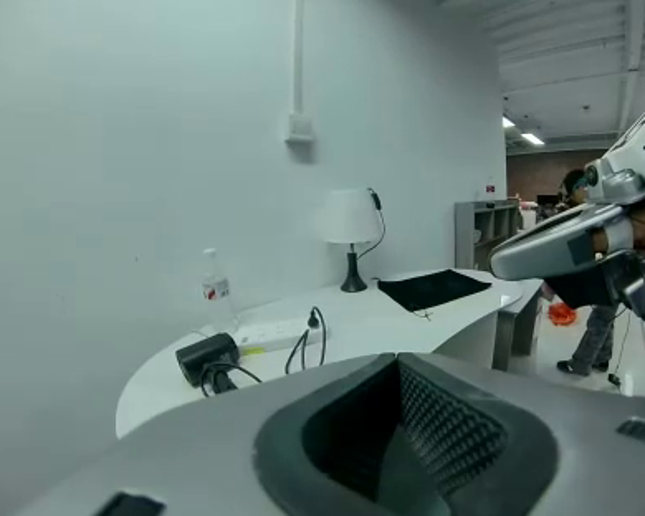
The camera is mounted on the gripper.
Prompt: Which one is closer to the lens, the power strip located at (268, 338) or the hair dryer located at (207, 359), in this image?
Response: the hair dryer

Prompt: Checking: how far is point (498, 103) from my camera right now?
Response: 1.548 m

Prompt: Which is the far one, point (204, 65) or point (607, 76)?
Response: point (607, 76)

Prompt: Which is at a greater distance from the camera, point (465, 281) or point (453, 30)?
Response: point (453, 30)

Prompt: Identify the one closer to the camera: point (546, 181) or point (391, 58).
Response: point (391, 58)

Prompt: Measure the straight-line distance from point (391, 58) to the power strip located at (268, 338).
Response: 1.249 m

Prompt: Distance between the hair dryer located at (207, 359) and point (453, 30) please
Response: 2.153 m

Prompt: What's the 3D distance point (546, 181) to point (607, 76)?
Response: 2.888 m

